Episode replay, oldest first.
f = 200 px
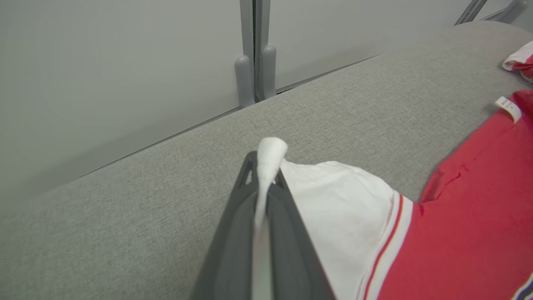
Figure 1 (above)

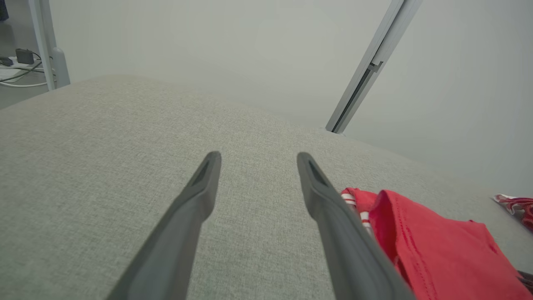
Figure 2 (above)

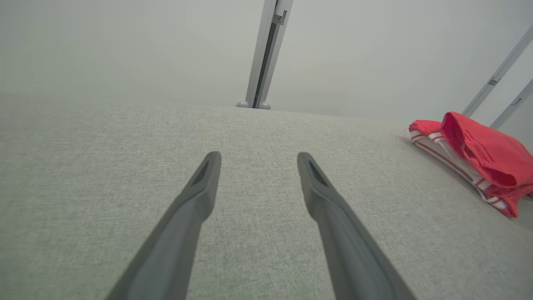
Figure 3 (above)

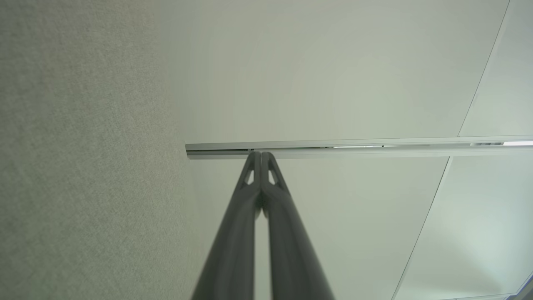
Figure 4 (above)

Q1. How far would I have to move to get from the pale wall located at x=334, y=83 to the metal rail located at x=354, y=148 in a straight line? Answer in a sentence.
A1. Between the pale wall located at x=334, y=83 and the metal rail located at x=354, y=148, the distance is 26.5 centimeters.

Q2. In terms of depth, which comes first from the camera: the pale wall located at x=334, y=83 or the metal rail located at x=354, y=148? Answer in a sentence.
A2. Weighing the pale wall located at x=334, y=83 against the metal rail located at x=354, y=148 for camera distance, the nearer is the pale wall.

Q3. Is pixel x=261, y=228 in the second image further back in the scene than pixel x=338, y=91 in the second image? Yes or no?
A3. no

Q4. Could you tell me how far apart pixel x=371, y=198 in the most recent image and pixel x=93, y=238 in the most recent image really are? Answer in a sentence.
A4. The distance of pixel x=371, y=198 in the most recent image from pixel x=93, y=238 in the most recent image is about 92.3 centimeters.

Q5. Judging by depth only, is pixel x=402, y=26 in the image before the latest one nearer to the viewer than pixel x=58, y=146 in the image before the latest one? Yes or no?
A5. no

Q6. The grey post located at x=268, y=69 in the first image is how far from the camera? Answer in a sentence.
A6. The photo places the grey post located at x=268, y=69 in the first image at a depth of 51.6 centimeters.

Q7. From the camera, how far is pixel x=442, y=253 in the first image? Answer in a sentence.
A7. Pixel x=442, y=253 in the first image is at a depth of 15.4 centimeters.

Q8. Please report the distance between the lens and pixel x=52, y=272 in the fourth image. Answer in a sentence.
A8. In camera coordinates, pixel x=52, y=272 in the fourth image has a depth of 13.7 centimeters.

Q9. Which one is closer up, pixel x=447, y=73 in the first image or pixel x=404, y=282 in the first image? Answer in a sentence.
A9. Depth-wise, of pixel x=447, y=73 in the first image and pixel x=404, y=282 in the first image, the nearer is pixel x=404, y=282 in the first image.

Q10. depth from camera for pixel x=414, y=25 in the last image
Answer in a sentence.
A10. Relative to the camera, pixel x=414, y=25 in the last image sits at a depth of 58.6 centimeters.

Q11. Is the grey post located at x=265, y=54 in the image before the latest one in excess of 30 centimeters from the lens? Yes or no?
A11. yes

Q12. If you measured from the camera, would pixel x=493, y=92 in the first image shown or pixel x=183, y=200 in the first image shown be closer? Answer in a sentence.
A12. When pixel x=493, y=92 in the first image shown and pixel x=183, y=200 in the first image shown are compared by distance to the camera, the closer is pixel x=183, y=200 in the first image shown.

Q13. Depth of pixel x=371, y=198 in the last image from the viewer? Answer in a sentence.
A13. The depth at pixel x=371, y=198 in the last image is 86.0 centimeters.

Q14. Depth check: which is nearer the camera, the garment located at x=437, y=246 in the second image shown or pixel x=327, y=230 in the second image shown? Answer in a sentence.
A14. Depth-wise, of the garment located at x=437, y=246 in the second image shown and pixel x=327, y=230 in the second image shown, the nearer is pixel x=327, y=230 in the second image shown.

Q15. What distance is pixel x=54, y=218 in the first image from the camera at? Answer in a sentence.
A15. From the look of it, pixel x=54, y=218 in the first image is 18.8 centimeters from the camera.

